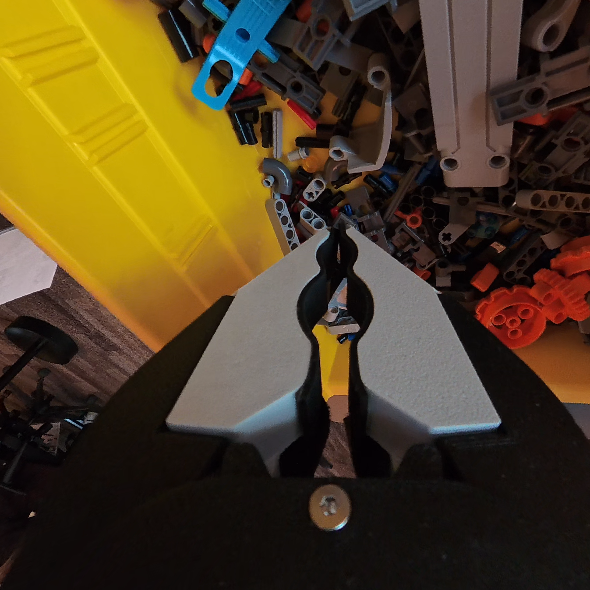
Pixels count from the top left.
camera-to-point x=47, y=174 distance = 10.5 cm
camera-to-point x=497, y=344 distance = 7.6 cm
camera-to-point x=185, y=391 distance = 7.7 cm
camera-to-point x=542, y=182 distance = 11.9 cm
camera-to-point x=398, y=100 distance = 11.2 cm
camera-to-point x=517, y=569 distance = 4.4 cm
